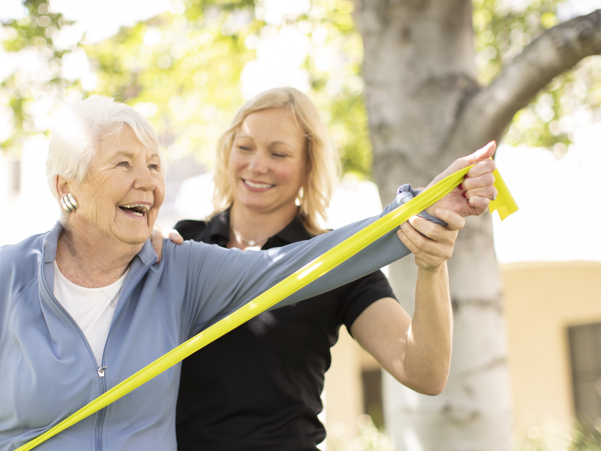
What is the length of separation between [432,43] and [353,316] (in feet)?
7.02

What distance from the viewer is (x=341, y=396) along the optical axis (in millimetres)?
12675

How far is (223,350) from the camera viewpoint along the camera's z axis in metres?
2.27

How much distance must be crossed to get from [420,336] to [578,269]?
9.72m

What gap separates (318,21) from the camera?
7167mm

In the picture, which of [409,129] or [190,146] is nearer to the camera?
[409,129]

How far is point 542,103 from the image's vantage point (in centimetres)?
671

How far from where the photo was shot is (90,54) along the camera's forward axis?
6.01 m

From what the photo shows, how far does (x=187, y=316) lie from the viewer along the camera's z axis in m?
2.15

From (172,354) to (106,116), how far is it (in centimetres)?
72

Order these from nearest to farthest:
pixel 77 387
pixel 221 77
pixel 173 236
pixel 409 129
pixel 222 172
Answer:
1. pixel 77 387
2. pixel 173 236
3. pixel 222 172
4. pixel 409 129
5. pixel 221 77

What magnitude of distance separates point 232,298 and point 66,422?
0.61 meters

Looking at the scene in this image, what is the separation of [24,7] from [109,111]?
2915 mm

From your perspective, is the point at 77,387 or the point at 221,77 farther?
the point at 221,77

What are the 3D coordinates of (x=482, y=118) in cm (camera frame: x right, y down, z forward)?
(93, -54, 374)

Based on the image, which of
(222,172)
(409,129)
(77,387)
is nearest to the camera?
(77,387)

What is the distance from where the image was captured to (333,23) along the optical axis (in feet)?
23.6

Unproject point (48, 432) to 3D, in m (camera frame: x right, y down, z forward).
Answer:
(-0.66, 0.54, 1.81)

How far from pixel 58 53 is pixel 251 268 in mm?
3405

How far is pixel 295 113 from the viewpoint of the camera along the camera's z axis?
2.64 meters

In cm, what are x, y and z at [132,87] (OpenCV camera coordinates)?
(-158, -129, 667)

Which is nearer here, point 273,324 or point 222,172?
point 273,324

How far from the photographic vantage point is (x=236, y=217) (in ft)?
8.79
